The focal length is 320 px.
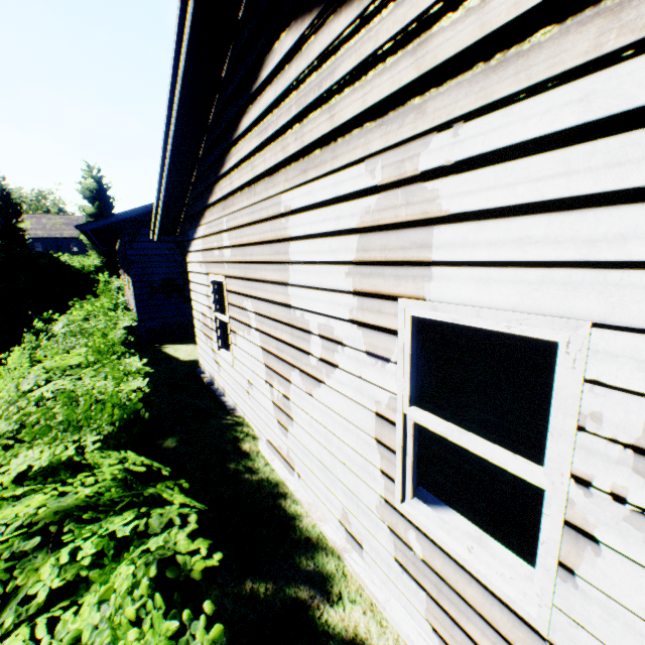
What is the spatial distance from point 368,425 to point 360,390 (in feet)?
0.95

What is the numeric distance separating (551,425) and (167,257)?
12.9 meters

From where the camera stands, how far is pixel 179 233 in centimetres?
832

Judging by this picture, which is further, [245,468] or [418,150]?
[245,468]

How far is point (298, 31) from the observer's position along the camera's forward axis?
2.69 m

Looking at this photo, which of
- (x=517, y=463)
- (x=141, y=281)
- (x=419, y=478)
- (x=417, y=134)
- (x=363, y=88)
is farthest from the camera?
(x=141, y=281)

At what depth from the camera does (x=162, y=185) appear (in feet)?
20.9

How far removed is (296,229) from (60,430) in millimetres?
2585

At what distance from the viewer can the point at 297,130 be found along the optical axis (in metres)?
2.91

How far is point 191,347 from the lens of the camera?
11492 millimetres

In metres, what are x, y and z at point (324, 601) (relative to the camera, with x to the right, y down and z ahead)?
(0.01, 2.32, 2.69)

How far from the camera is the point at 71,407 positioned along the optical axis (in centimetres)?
246

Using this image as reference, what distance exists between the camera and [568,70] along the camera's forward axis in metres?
1.24

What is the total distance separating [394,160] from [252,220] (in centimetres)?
249

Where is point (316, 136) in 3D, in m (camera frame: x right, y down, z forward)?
(-0.05, -1.54, 2.68)

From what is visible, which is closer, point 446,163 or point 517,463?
point 517,463

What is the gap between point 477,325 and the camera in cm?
169

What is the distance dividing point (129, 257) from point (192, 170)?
689 cm

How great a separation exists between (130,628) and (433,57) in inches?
116

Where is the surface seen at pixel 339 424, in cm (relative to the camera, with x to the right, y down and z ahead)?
(16, 95, 301)

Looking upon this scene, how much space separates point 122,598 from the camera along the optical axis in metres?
1.37

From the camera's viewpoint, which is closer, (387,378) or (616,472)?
(616,472)

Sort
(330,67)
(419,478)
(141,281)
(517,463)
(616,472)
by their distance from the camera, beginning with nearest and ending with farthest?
(616,472)
(517,463)
(330,67)
(419,478)
(141,281)
